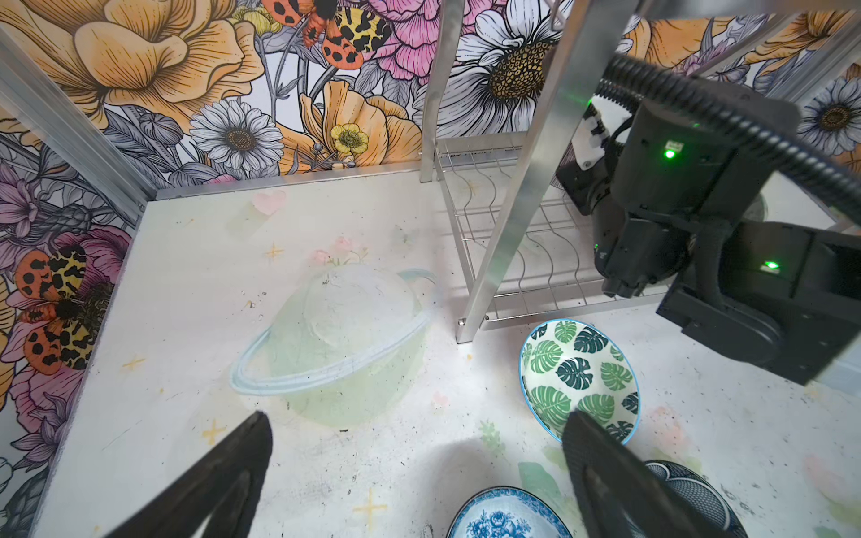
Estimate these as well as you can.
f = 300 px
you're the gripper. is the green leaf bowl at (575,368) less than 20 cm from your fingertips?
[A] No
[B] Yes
[A]
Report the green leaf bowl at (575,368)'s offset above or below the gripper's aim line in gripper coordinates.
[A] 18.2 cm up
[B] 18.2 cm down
[B]
